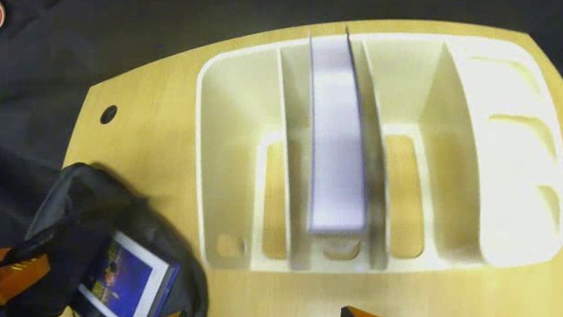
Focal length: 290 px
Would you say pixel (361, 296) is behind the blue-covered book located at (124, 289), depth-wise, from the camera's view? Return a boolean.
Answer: False
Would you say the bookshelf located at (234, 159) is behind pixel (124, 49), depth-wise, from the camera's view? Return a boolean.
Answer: False
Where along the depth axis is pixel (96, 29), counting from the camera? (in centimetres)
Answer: 43.5
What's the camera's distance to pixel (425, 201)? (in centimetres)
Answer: 33.1
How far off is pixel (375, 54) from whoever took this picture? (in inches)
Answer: 10.2
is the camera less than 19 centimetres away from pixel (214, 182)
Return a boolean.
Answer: False
